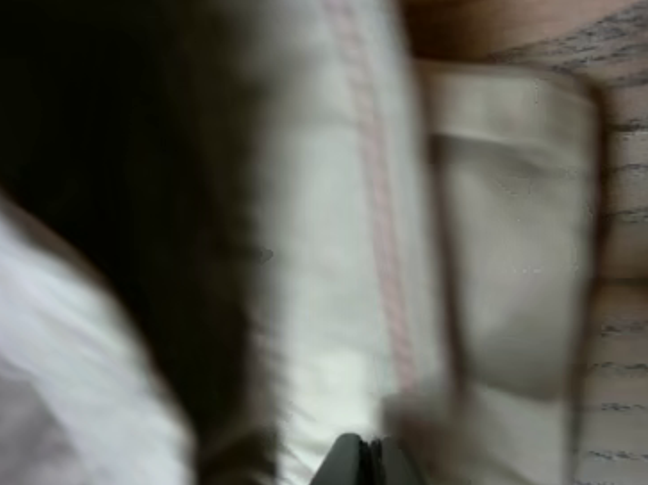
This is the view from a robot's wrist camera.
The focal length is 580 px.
### Tell me the distance from the camera to the spot at (56, 50). Give it in mm. No need to be exact. Spell it out.
One hundred fifty-one millimetres.

### Is the spot at (190, 418) more than 70 millimetres from where the picture was taken?
Yes.

### How far are the spot at (440, 248) and the spot at (365, 227) from each other, in mm? No need to be exact. Spell it out.
Seventeen millimetres.

### In the actual world, the spot at (529, 248) is how far from the spot at (56, 50), in mm? No need to be exact. Spell it out.
One hundred twenty-four millimetres.

### What's the camera depth reading for the spot at (584, 314), in mm? No need to be exact. Spell it out.
One hundred ten millimetres.

### Depth reading at the spot at (440, 248), in mm? No need to be exact. Spell it out.
One hundred twenty millimetres.

### distance from camera to the spot at (466, 435), in mm? No need to be exact. Spell it out.
One hundred twenty-eight millimetres.

